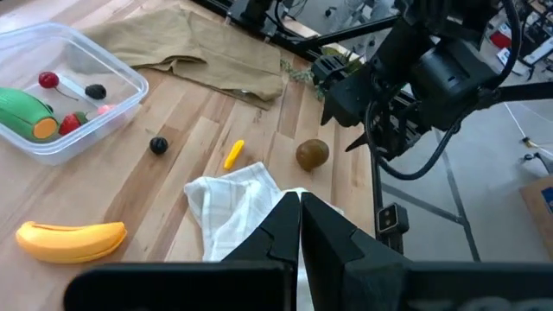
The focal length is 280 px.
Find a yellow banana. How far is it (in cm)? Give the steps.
Position in the image: (58, 244)
Edges: (71, 227), (71, 263)
Apparent size = 263 - 227 = 36 px
Real size ~ 3.6 cm
Depth = focal length * real size / apparent size = 280 * 3.6 / 36 = 28.0 cm
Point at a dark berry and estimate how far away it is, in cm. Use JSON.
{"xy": [95, 91], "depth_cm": 40.6}
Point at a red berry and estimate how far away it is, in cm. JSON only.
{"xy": [48, 79], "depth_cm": 38.5}
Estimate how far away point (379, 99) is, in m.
0.346
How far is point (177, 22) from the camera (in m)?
0.594
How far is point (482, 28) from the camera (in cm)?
27.3
